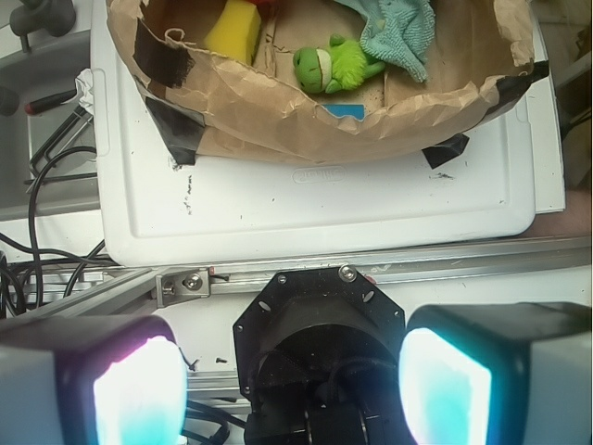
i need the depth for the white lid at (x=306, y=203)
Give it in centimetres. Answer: 30.4
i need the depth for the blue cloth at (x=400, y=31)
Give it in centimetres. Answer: 24.2
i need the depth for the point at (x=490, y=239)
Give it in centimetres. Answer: 29.7
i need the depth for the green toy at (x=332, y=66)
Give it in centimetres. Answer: 25.8
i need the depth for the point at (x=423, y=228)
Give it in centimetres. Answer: 29.4
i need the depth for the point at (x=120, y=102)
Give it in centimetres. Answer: 31.8
